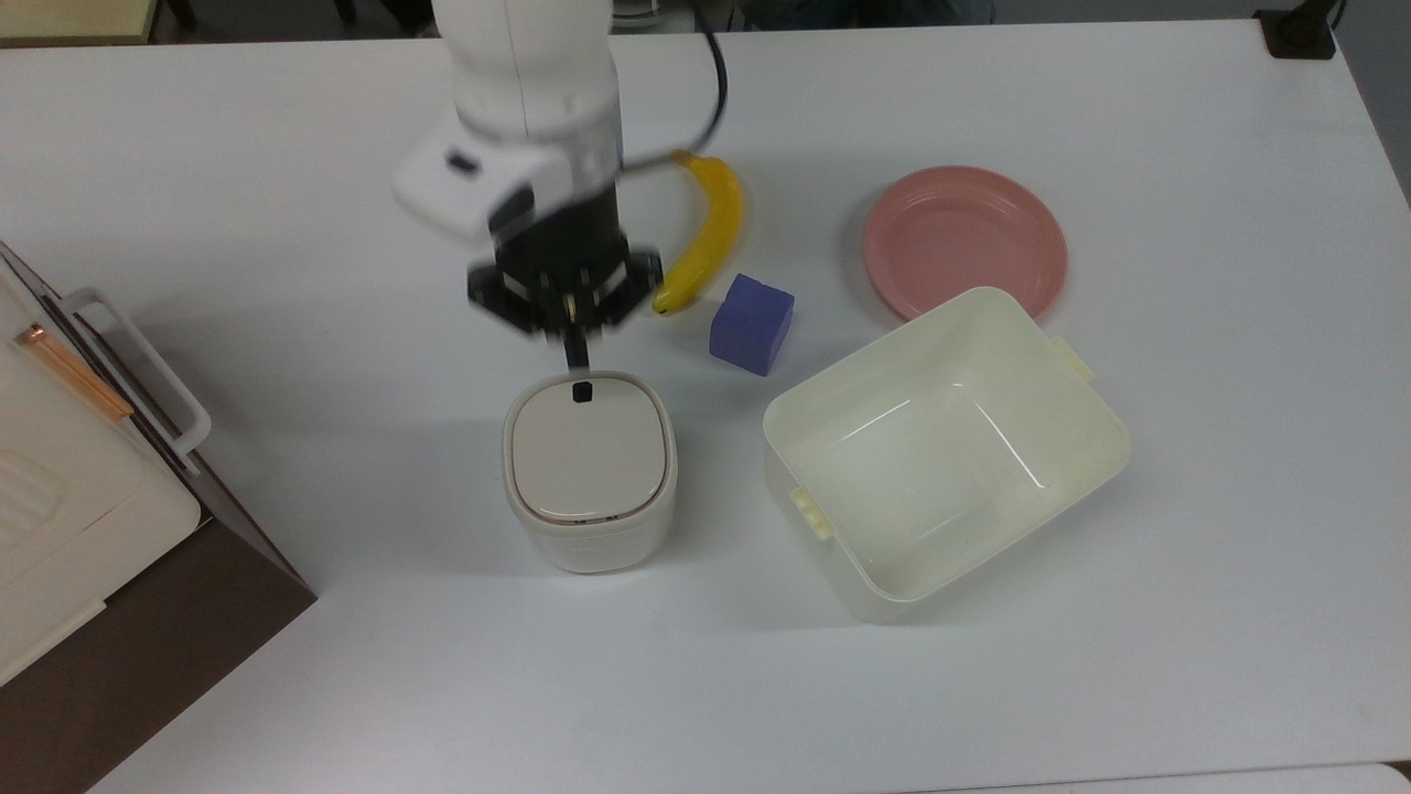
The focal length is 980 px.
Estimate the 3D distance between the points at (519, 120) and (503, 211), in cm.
4.6
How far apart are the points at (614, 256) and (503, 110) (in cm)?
14.4
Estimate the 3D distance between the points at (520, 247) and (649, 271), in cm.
9.6
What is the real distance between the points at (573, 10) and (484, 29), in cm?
4.2
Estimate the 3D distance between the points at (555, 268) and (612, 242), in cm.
4.0
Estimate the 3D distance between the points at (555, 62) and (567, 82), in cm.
1.6
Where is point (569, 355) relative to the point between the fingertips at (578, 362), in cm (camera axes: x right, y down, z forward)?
-0.3, -0.4, -2.5
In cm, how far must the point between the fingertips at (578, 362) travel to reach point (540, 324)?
5.6
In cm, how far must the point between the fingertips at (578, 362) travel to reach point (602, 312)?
5.8
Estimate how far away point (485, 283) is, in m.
0.630
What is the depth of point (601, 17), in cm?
47.5
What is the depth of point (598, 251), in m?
0.587
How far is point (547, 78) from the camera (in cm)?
47.8
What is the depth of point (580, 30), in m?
0.466
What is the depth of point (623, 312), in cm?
65.6
